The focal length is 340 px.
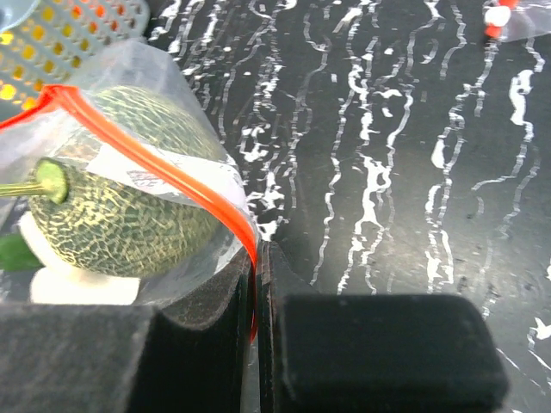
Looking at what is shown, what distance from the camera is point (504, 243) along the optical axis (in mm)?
270

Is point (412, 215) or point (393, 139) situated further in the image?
point (393, 139)

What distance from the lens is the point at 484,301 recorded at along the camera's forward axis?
266 millimetres

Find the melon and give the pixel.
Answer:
(112, 214)

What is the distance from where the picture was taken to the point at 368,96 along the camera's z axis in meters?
0.336

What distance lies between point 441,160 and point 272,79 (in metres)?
0.197

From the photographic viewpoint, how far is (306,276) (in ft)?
1.035

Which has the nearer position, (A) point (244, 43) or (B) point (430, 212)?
(B) point (430, 212)

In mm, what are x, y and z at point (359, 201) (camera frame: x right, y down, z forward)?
(77, -7, 315)

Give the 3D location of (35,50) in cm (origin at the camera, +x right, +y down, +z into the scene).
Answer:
(-24.1, -16.0, 33.5)

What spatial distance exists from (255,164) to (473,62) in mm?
229

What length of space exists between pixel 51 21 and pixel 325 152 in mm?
307

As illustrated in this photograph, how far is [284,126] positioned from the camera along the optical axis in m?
0.358

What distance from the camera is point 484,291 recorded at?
26.7 cm

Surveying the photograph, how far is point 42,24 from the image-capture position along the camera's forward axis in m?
0.333

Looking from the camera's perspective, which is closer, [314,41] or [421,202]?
[421,202]

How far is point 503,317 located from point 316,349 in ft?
0.960

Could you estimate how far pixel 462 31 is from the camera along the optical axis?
321mm

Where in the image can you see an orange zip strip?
(155, 159)
